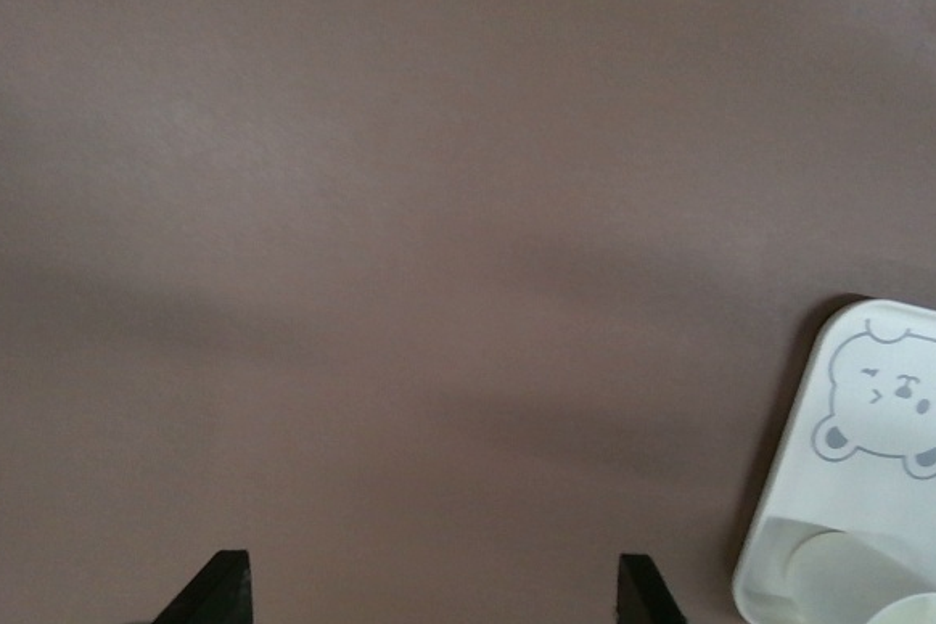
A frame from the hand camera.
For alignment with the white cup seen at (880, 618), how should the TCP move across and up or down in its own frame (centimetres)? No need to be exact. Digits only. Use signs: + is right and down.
(22, 9)

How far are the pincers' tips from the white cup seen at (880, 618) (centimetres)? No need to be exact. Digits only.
28

